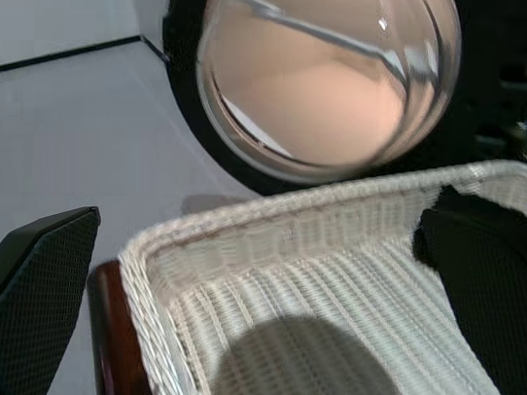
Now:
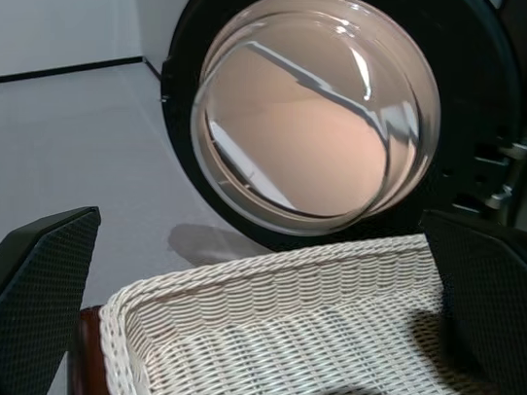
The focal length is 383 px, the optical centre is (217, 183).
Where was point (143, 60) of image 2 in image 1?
[141, 39]
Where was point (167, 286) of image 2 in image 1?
[186, 228]
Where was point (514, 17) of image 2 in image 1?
out of view
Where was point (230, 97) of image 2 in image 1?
[237, 45]
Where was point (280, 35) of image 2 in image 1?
out of view
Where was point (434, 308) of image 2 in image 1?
hidden
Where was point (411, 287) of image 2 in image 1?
hidden
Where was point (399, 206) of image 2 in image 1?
[419, 146]
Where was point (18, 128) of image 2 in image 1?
[23, 114]
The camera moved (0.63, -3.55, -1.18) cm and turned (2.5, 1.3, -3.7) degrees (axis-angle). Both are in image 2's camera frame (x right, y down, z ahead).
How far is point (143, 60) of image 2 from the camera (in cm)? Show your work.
In image 1: (141, 39)
Lens distortion: small
Without the rotation = (141, 39) rotated by (-2.5, -1.3, 3.7) degrees = (142, 52)
Disparity in y = 52 - 60 = -8 px, too small to triangulate
Depth by eye ≈ 175.6 cm
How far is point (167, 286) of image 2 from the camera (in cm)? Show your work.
In image 1: (186, 228)
Lens distortion: small
Without the rotation = (186, 228) rotated by (-2.5, -1.3, 3.7) degrees = (174, 243)
Disparity in y = 243 - 286 = -43 px
Pixels from centre = 243 - 183 = 60 px
Depth = (focal length · move down - pixels from centre · move ahead) / disparity = (383 · (-3.55) - 60 · (-1.18)) / (-43) = (-1359.65 - (-70.8)) / (-43) = -1288.85 / (-43) = 30.0 cm
